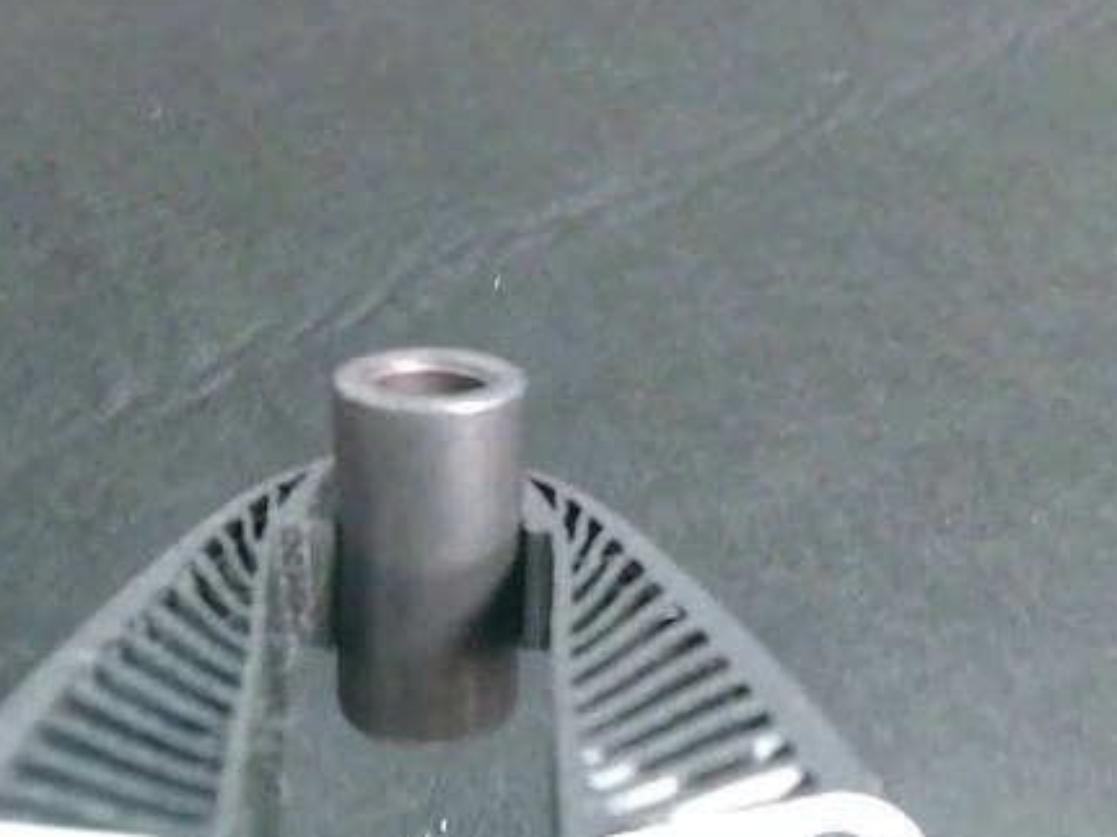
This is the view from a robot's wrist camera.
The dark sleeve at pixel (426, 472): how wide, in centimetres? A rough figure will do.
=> The span of the dark sleeve at pixel (426, 472) from edge to edge is 2 cm.
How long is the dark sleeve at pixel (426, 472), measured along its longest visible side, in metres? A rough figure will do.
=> At full length, the dark sleeve at pixel (426, 472) measures close to 0.04 m.
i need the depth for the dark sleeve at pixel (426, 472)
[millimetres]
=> The dark sleeve at pixel (426, 472) has a depth from the camera of 115 mm.
